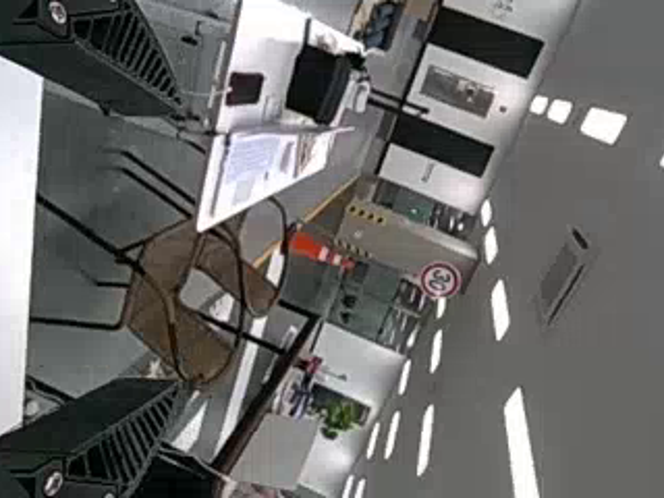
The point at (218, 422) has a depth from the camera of 204.0 inches.
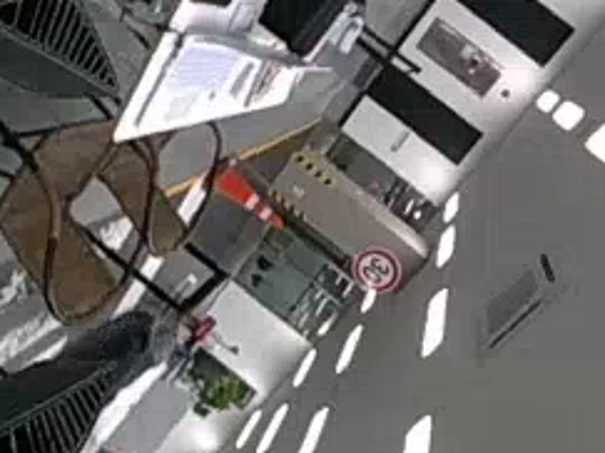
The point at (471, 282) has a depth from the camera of 206.4 inches.
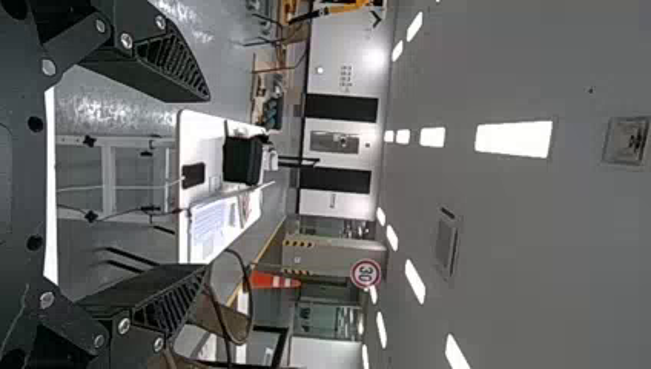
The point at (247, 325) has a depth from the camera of 84.0 inches.
